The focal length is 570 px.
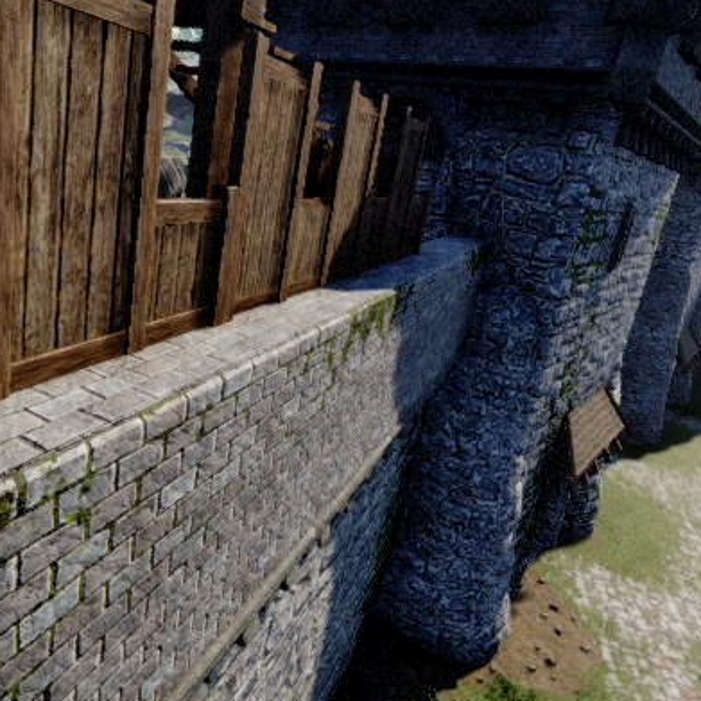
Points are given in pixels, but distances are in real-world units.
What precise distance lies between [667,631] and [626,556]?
3.39 meters

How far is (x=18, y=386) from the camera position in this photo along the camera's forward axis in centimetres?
297

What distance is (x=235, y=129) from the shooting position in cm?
415

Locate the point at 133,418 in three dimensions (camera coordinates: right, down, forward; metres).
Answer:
(-1.15, 0.35, 2.99)

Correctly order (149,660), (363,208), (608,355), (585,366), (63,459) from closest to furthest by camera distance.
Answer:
(63,459) → (149,660) → (363,208) → (585,366) → (608,355)

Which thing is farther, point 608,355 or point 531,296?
point 608,355

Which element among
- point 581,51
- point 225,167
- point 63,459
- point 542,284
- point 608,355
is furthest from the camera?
point 608,355

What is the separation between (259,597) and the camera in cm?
543

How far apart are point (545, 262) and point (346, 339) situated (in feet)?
29.1

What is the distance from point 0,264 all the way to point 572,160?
12.4m

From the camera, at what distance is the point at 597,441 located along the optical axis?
61.0ft

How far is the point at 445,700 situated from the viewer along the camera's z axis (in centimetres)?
1457

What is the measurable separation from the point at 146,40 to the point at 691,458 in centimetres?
3421

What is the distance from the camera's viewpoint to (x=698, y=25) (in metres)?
12.2

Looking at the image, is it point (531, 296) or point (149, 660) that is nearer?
point (149, 660)

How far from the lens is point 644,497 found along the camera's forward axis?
26.2 meters

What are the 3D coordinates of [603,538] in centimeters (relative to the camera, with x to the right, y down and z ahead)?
(912, 672, 2255)

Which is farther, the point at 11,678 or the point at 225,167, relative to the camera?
the point at 225,167

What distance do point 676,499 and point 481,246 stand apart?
19.6 m

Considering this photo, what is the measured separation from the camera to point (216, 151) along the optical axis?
502 cm

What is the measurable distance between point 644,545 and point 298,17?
855 inches

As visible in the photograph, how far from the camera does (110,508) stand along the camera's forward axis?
2.99 metres

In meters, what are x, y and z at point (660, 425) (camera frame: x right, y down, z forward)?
(16.01, 3.70, 31.82)
